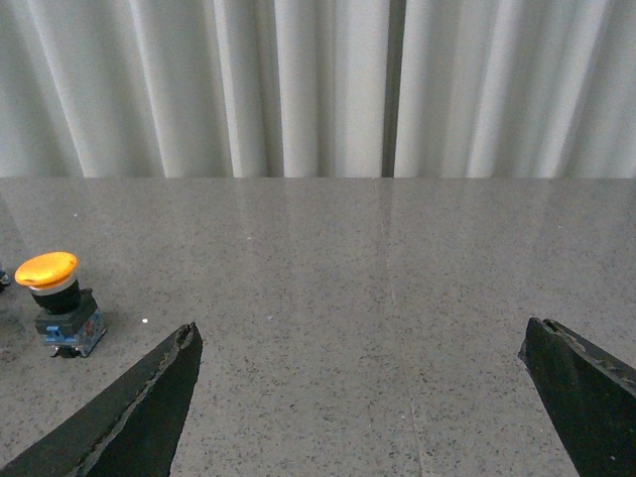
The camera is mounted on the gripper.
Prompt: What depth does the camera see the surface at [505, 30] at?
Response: approx. 21.4 in

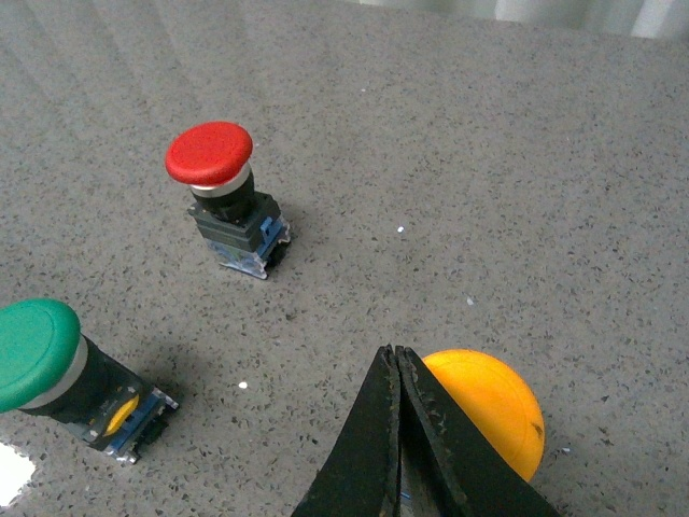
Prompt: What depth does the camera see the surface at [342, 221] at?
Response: approx. 10.1 in

